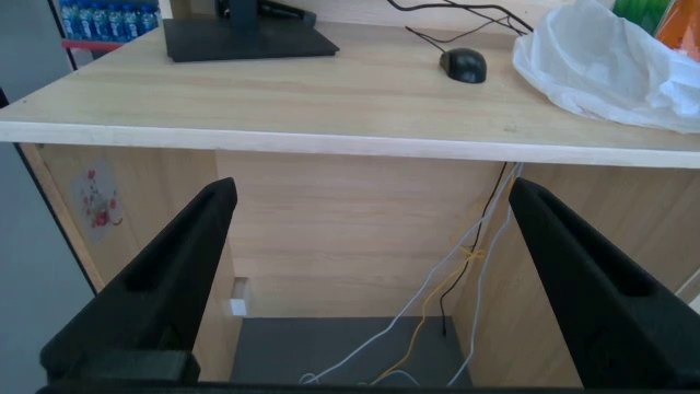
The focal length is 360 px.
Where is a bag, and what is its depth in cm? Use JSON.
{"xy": [588, 59], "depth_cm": 38.7}
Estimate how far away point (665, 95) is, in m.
0.31
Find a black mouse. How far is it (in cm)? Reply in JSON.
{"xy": [463, 61], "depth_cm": 46.1}
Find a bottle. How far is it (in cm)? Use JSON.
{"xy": [115, 16], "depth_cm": 150.8}
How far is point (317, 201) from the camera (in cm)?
93.8
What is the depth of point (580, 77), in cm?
38.6
